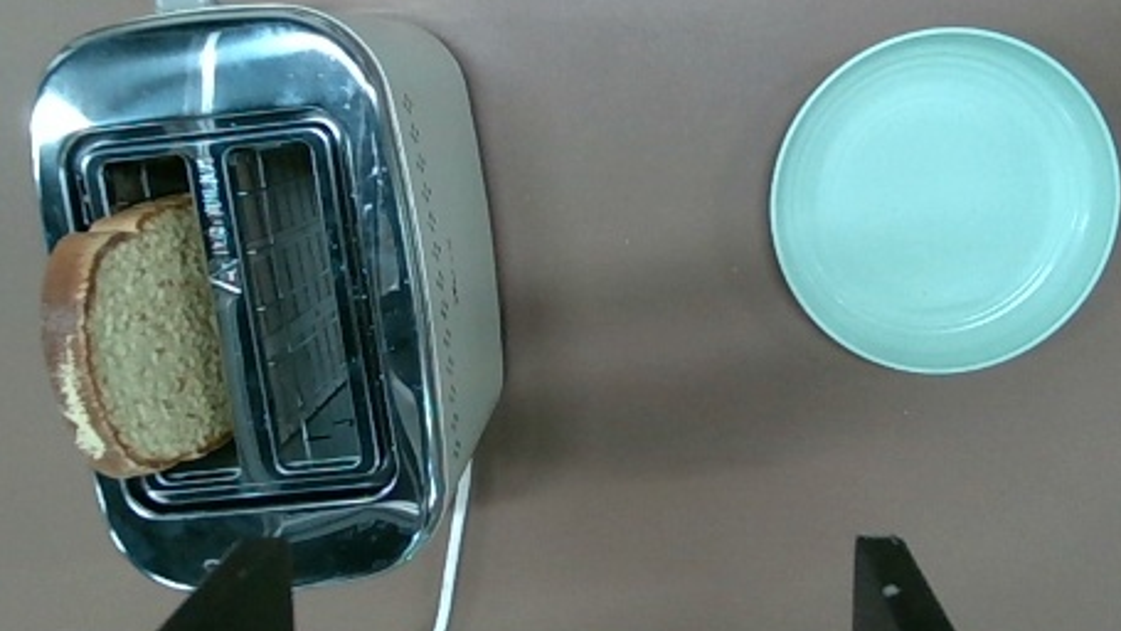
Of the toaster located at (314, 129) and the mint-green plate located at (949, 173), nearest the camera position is the toaster.
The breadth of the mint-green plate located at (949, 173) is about 198 millimetres.
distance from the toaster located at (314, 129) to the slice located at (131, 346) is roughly 109 millimetres
